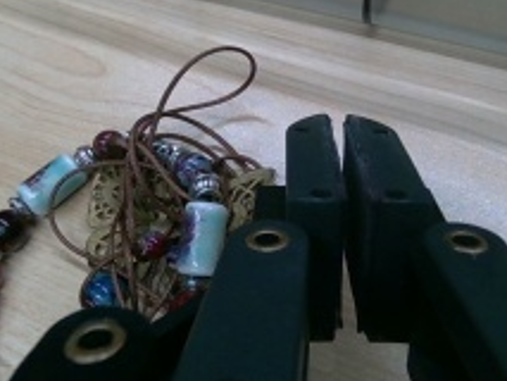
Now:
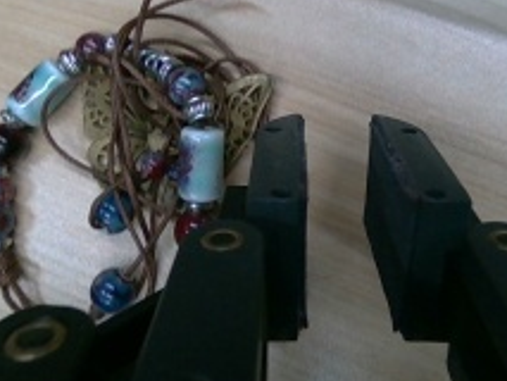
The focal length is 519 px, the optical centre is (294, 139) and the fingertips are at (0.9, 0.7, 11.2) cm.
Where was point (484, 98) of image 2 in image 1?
[476, 192]
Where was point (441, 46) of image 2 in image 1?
[429, 149]
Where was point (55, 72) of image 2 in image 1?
[71, 163]
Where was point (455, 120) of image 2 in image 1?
[454, 211]
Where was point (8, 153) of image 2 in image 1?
[7, 238]
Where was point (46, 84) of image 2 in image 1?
[60, 173]
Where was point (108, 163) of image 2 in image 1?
[106, 252]
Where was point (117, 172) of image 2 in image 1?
[117, 254]
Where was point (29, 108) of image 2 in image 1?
[38, 196]
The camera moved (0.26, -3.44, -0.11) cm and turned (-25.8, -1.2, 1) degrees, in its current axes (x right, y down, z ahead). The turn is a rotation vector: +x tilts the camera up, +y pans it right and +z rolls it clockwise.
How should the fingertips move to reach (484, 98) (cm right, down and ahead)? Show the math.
Match in image 1: (476, 192)
Lens distortion: small
Without the rotation = (476, 192) rotated by (25.8, 1.2, -1) degrees = (499, -54)
Disparity in y = -54 - 98 = -152 px
Pixels from centre = -54 - 139 = -193 px
Depth = (focal length × move down - pixels from centre × move ahead) / disparity = (519 × (-3.44) - (-193) × (-0.11)) / (-152) = (-1785.36 - 21.23) / (-152) = -1806.59 / (-152) = 11.9 cm
Right of the camera = (x - centre x) × depth / focal length = (484 - 294) × 11.9 / 519 = 4.4 cm
Down from the camera = (y - centre y) × depth / focal length = (98 - 139) × 11.9 / 519 = -0.9 cm
From the fingertips = (right, down, depth) - fingertips = (4.4, -0.9, 11.9) - (0.9, 0.7, 11.2) = (3.5, -1.6, 0.7) cm
Between the fingers? maybe
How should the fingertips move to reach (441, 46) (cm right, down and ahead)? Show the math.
Match in image 1: (429, 149)
Lens distortion: small
Without the rotation = (429, 149) rotated by (25.8, 1.2, -1) degrees = (453, -103)
Disparity in y = -103 - 46 = -149 px
Pixels from centre = -103 - 139 = -242 px
Depth = (focal length × move down - pixels from centre × move ahead) / disparity = (519 × (-3.44) - (-242) × (-0.11)) / (-149) = (-1785.36 - 26.62) / (-149) = -1811.98 / (-149) = 12.2 cm
Right of the camera = (x - centre x) × depth / focal length = (441 - 294) × 12.2 / 519 = 3.5 cm
Down from the camera = (y - centre y) × depth / focal length = (46 - 139) × 12.2 / 519 = -2.2 cm
From the fingertips = (right, down, depth) - fingertips = (3.5, -2.2, 12.2) - (0.9, 0.7, 11.2) = (2.6, -2.9, 1.0) cm
Between the fingers? no
